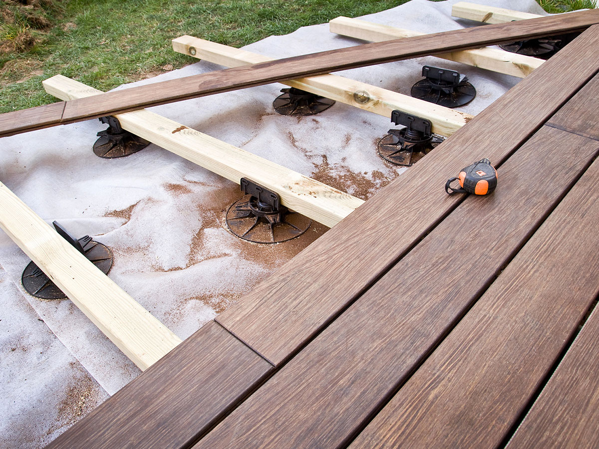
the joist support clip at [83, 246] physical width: 0.2 meters
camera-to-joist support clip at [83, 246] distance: 1.5 meters
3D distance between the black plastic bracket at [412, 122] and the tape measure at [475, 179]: 0.5 meters
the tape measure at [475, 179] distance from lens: 1.1 meters
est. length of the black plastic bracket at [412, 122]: 0.1 meters
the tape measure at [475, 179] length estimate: 0.1 meters
